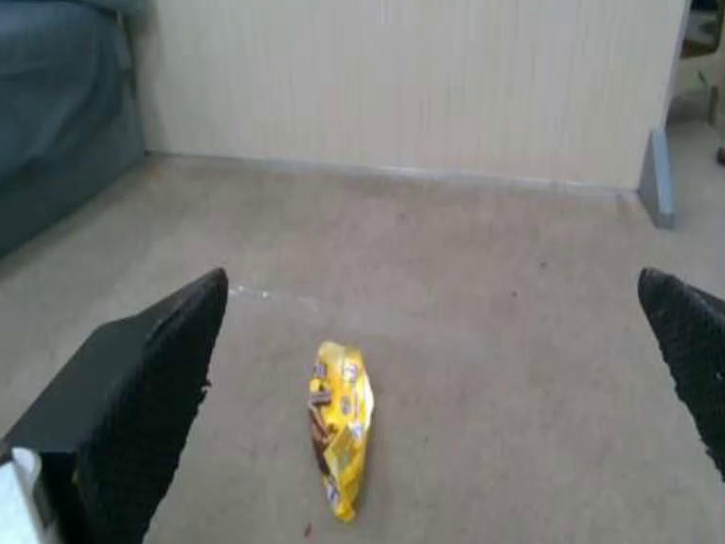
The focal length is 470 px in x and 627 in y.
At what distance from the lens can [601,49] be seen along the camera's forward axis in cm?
90.1

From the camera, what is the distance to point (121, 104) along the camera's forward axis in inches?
45.78

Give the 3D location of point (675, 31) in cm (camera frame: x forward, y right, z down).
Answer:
(85.2, 59.0, -34.1)

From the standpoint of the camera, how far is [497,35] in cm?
94.6

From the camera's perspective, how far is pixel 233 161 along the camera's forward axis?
122.1 cm

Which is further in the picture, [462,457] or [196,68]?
[196,68]

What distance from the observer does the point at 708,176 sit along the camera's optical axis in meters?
1.041

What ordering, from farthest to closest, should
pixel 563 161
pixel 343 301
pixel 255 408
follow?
pixel 563 161 > pixel 343 301 > pixel 255 408

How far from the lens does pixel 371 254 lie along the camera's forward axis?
866 mm

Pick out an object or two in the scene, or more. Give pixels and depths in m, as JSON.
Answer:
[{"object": "wrapper", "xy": [340, 423], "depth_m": 0.537}]

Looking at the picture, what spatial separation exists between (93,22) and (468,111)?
2.695ft

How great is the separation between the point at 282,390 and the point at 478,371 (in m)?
0.259

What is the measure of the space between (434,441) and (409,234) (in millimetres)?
419

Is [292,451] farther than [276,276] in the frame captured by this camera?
No

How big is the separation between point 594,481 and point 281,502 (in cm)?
33.3

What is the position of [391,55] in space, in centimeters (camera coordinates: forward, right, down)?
(102.4, 6.5, -35.1)

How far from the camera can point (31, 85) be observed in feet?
2.998

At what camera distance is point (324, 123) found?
1.136 meters
